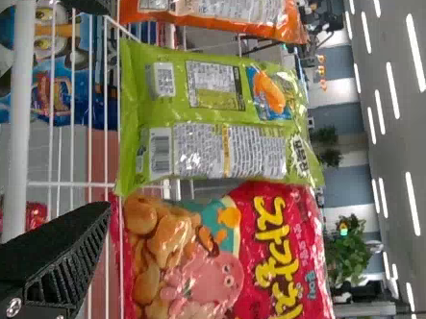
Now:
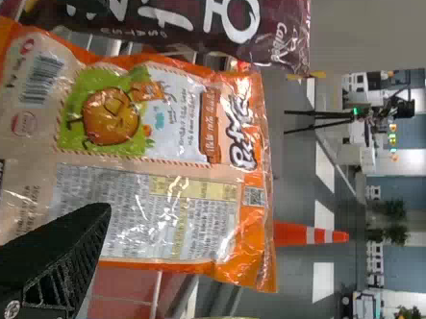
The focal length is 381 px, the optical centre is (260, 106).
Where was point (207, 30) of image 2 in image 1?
out of view
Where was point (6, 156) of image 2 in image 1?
out of view
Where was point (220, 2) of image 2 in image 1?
out of view
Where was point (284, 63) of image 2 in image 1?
out of view
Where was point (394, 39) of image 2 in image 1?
out of view
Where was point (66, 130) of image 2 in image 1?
out of view
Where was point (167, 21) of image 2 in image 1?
out of view
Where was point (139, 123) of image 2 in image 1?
out of view
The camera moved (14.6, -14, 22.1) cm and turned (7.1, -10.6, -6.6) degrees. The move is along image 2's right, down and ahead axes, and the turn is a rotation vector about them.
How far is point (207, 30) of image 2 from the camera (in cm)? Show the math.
Same point in image 1: out of view, so can't triangulate
Depth ≈ 30.3 cm
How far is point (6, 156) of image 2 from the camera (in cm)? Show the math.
Same point in image 1: out of view, so can't triangulate
Depth ≈ 21.1 cm
